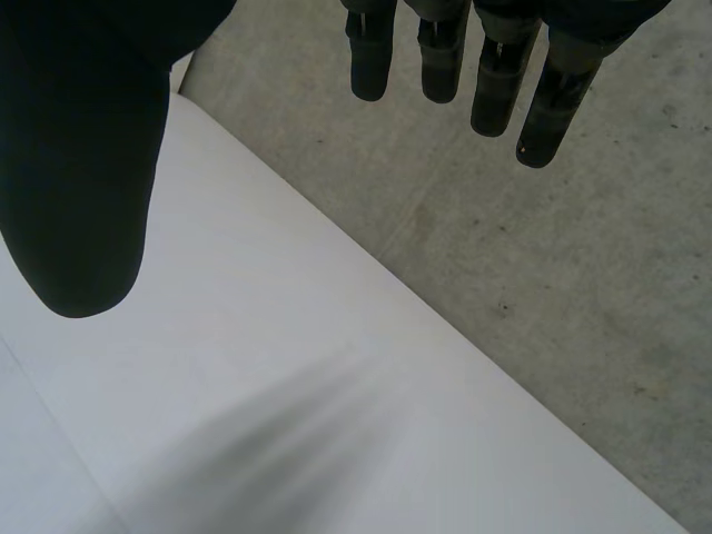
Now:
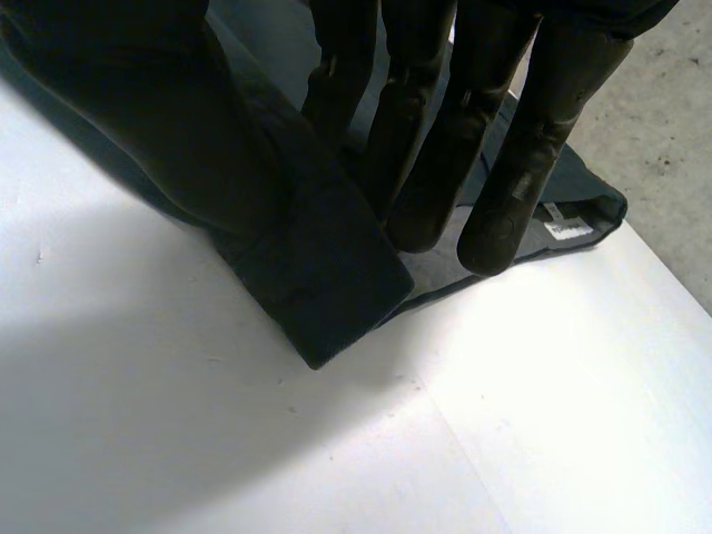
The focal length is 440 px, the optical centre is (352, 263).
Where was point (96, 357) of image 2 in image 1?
out of view
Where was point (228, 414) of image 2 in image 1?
out of view
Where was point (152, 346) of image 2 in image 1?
out of view
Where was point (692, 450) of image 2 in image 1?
out of view
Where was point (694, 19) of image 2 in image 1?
[492, 198]
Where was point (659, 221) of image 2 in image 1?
[512, 355]
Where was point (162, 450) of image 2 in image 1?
out of view
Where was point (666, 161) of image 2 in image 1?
[504, 306]
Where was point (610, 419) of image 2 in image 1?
out of view
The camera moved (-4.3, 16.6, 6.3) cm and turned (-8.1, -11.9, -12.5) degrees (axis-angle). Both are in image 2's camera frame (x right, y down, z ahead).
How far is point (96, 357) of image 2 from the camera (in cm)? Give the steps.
Same point in image 1: out of view, so can't triangulate
Depth by eye ≈ 17.7 cm
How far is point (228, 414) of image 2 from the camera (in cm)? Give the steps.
Same point in image 1: out of view, so can't triangulate
Depth by eye ≈ 18.9 cm
